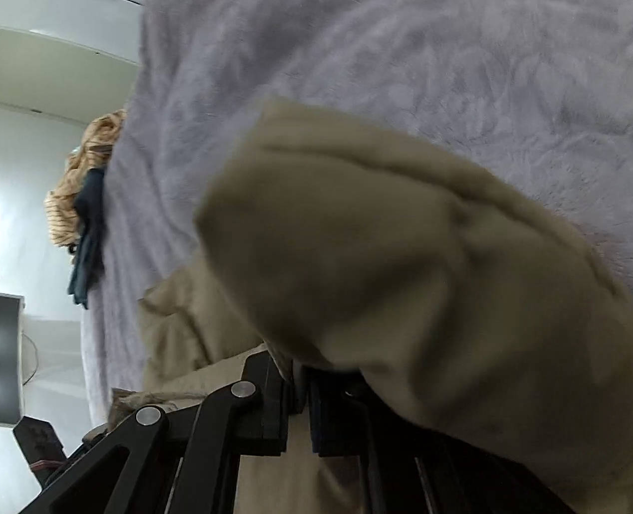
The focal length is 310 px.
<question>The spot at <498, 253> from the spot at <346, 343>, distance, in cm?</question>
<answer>4.3cm</answer>
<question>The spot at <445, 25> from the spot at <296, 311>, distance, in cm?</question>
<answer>24.5cm</answer>
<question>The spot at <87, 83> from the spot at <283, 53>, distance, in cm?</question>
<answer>233.3cm</answer>
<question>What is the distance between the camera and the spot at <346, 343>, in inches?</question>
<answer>2.8in</answer>
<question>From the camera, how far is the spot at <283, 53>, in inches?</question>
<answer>11.5in</answer>
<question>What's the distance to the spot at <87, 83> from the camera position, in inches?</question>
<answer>60.7in</answer>
